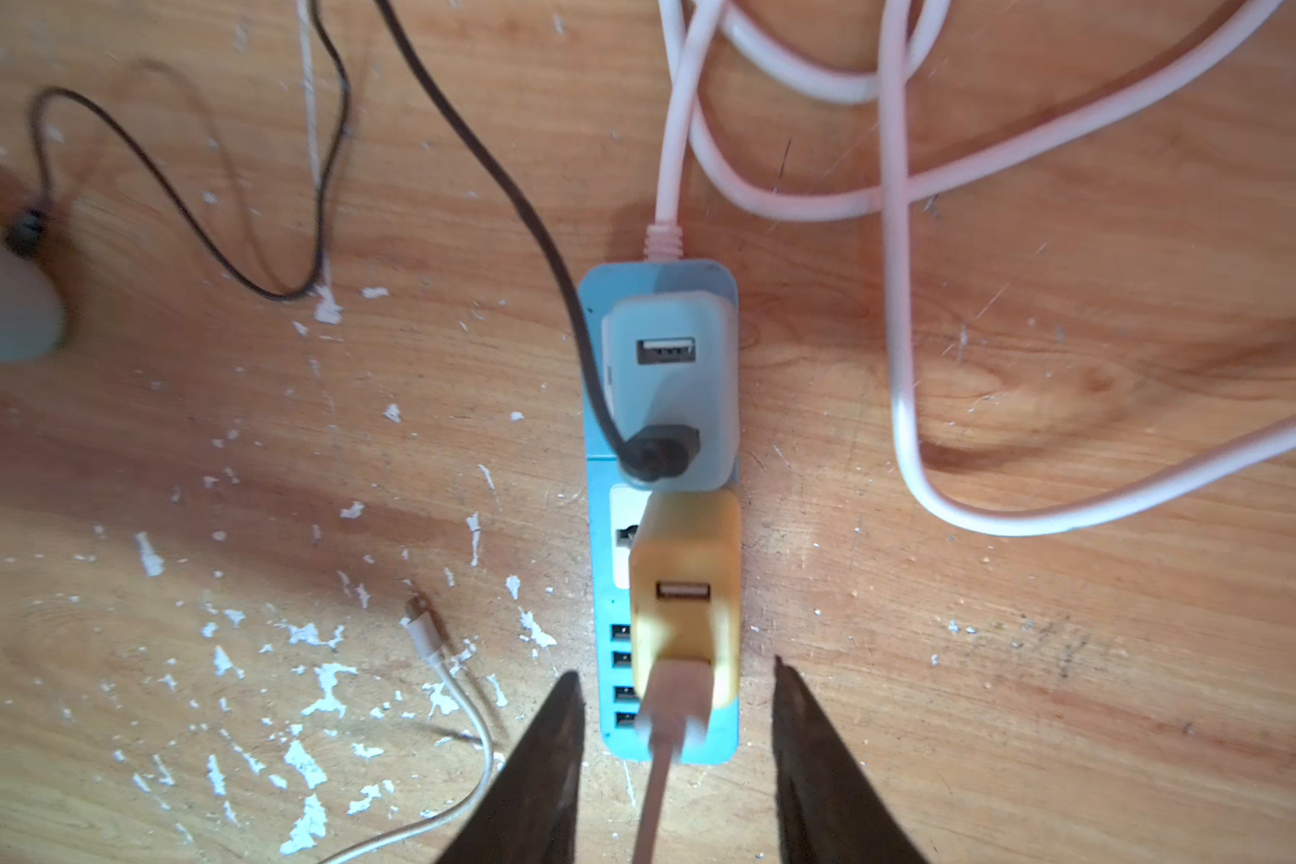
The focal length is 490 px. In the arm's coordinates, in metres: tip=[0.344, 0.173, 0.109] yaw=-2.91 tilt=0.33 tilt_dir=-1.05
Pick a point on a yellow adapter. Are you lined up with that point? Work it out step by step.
Yellow adapter: at (683, 562)
Going straight down, the gripper lands at: (688, 665)
Offset right in the picture ≈ -0.002 m
Offset up in the picture ≈ 0.019 m
Picture right, in the arm's axes = (cos(yaw), sin(yaw)) = (cos(-2.91), sin(-2.91)) = (-0.973, -0.230)
Picture up, in the arm's axes = (-sin(yaw), cos(yaw)) = (0.230, -0.973)
Move = offset right × picture right + offset up × picture up = -0.002 × (-0.973, -0.230) + 0.019 × (0.230, -0.973) = (0.006, -0.018) m
New position = tip + move = (0.344, 0.173) + (0.006, -0.018) = (0.350, 0.155) m
Length of the move = √(0.006² + (-0.018)²) = 0.019 m
Lined up (within 0.02 m)? 0.019 < 0.02, so yes
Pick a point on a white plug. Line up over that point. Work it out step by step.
White plug: at (669, 335)
Going straight down, the gripper lands at: (688, 665)
Offset right in the picture ≈ -0.005 m
Offset up in the picture ≈ 0.065 m
Picture right, in the arm's axes = (cos(yaw), sin(yaw)) = (cos(-2.91), sin(-2.91)) = (-0.973, -0.230)
Picture up, in the arm's axes = (-sin(yaw), cos(yaw)) = (0.230, -0.973)
Move = offset right × picture right + offset up × picture up = -0.005 × (-0.973, -0.230) + 0.065 × (0.230, -0.973) = (0.020, -0.062) m
New position = tip + move = (0.344, 0.173) + (0.020, -0.062) = (0.364, 0.111) m
Length of the move = √(0.020² + (-0.062)²) = 0.065 m
Lined up to begin with (within 0.02 m)? 0.065 ≥ 0.02, so no
